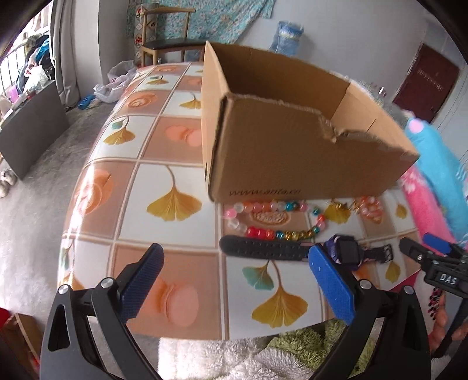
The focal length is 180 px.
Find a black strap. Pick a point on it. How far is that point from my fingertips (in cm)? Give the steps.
Where the fingertips would meet: pixel (233, 244), depth ≈ 13.1 cm
Black strap: pixel (231, 244), depth ≈ 15.3 cm
Ahead = object depth − fingertip depth = 15.3 − 13.1 = 2.2 cm
Right of the fingertips ≈ -0.2 cm
Down from the fingertips ≈ 0.6 cm
Total distance = √(ahead² + right² + down²) = √(2.2² + (-0.2)² + 0.6²) = 2.3 cm
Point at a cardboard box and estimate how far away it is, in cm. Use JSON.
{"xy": [286, 129], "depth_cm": 10.4}
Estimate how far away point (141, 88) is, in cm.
28.5
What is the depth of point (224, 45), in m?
0.22
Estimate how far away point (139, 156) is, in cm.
18.9
